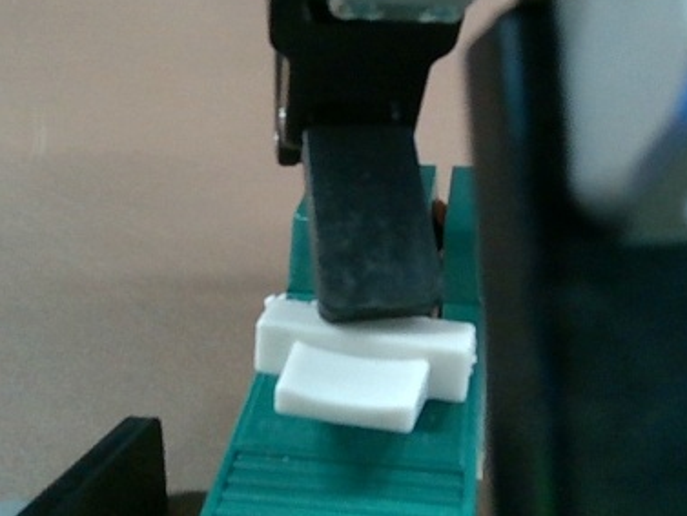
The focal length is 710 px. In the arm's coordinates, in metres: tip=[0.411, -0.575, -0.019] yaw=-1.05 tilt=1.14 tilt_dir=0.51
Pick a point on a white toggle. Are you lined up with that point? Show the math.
White toggle: at (363, 372)
Where the gripper would land if lowered straight down: (367, 455)
Gap right in the image ~ 0.002 m
Gap up in the image ~ -0.024 m (measured parallel to the ground, though from here the point appears above the landing spot)
Image right, in the arm's axes = (cos(yaw), sin(yaw)) = (cos(-1.05), sin(-1.05)) = (0.498, -0.867)
Image up, in the arm's axes = (-sin(yaw), cos(yaw)) = (0.867, 0.498)
Move = gap right * image right + gap up * image up = 0.002 * (0.498, -0.867) + (-0.024) * (0.867, 0.498) = (-0.020, -0.014) m
New position = tip + move = (0.411, -0.575) + (-0.020, -0.014) = (0.391, -0.589) m
Distance to move = sqrt((-0.020)**2 + (-0.014)**2) = 0.024 m
Lined up (within 0.02 m)? 0.024 >= 0.02, so no
